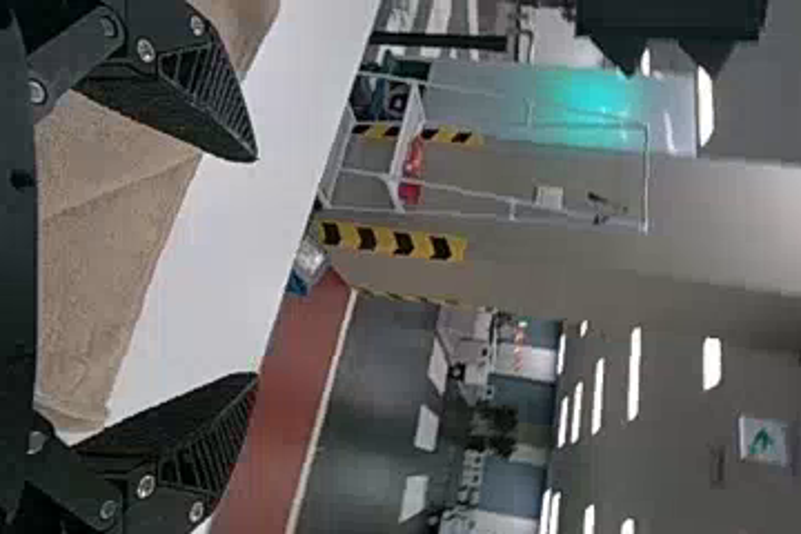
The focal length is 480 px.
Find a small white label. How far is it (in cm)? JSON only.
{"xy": [762, 432], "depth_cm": 269.2}
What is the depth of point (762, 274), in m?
2.092
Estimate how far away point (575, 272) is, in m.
2.261
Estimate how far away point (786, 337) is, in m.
2.469
